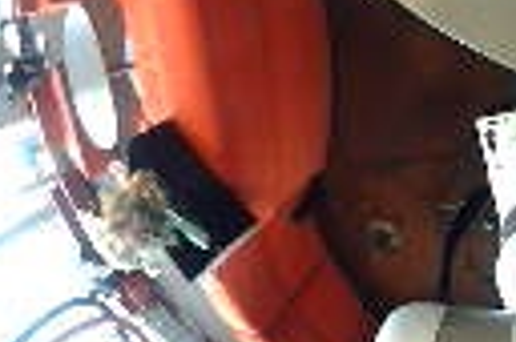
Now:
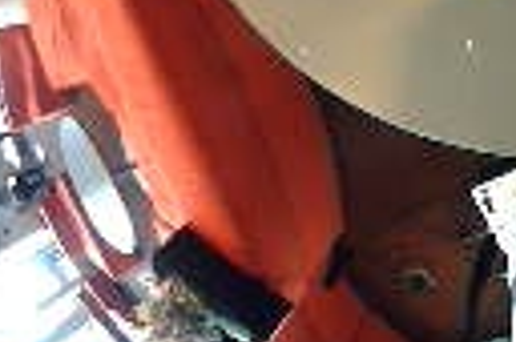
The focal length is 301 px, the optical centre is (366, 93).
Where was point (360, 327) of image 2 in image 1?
[317, 268]
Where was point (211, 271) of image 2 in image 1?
[184, 169]
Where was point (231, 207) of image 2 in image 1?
[220, 110]
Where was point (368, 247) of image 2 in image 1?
[342, 191]
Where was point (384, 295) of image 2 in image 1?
[347, 244]
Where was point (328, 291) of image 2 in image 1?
[294, 224]
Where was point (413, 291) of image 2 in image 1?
[376, 246]
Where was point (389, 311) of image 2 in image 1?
[347, 261]
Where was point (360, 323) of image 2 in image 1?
[317, 266]
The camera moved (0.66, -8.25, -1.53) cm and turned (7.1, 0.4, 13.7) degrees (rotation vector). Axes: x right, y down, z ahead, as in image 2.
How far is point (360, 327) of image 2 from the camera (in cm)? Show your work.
In image 1: (317, 268)
Lens distortion: too large to triangulate
Depth by eye ≈ 128.9 cm
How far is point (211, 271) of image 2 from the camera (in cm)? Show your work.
In image 1: (184, 169)
Lens distortion: too large to triangulate
Depth by eye ≈ 64.6 cm
